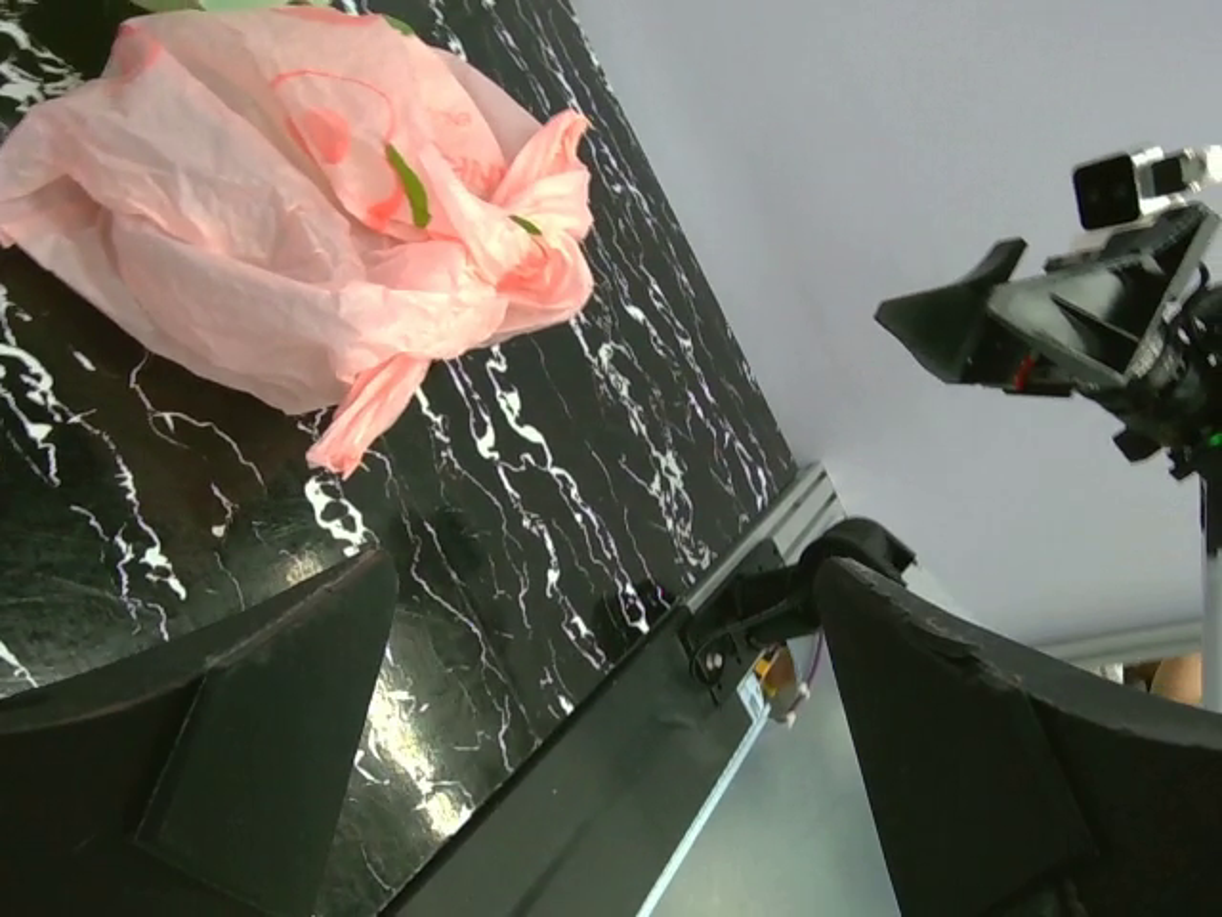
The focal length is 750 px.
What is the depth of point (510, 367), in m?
0.547
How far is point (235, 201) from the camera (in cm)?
30.7
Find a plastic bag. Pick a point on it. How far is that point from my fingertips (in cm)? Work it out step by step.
Where the fingertips would meet: pixel (604, 562), depth ≈ 14.9 cm
Plastic bag: pixel (302, 201), depth ≈ 31.8 cm
Forward = object depth − fingertip depth = 31.8 − 14.9 = 16.9 cm
Right of the fingertips ≈ -13.2 cm
Down from the fingertips ≈ -13.3 cm
Straight-line distance = √(forward² + right² + down²) = √(16.9² + (-13.2)² + (-13.3)²) = 25.2 cm
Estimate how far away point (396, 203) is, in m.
0.324
